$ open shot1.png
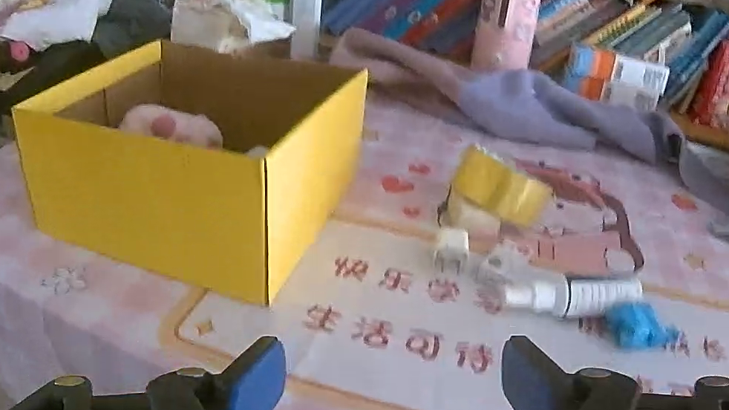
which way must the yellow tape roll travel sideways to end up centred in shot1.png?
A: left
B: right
A: left
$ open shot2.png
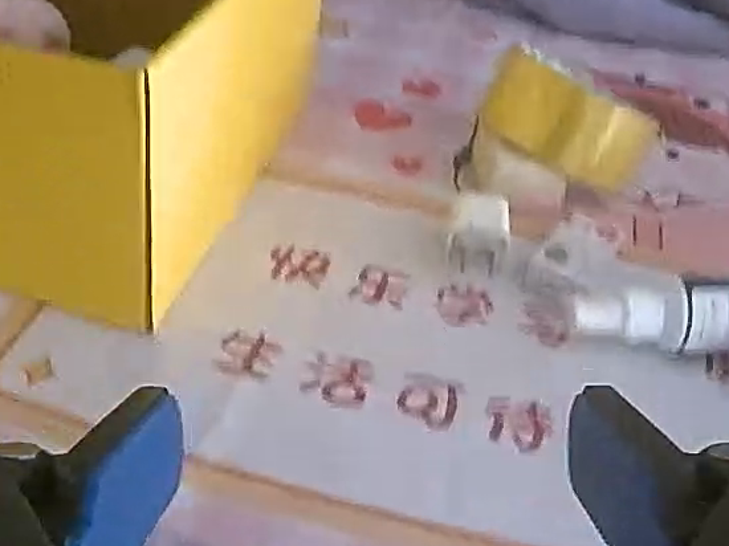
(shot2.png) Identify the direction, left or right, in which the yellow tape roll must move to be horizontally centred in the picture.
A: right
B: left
B: left
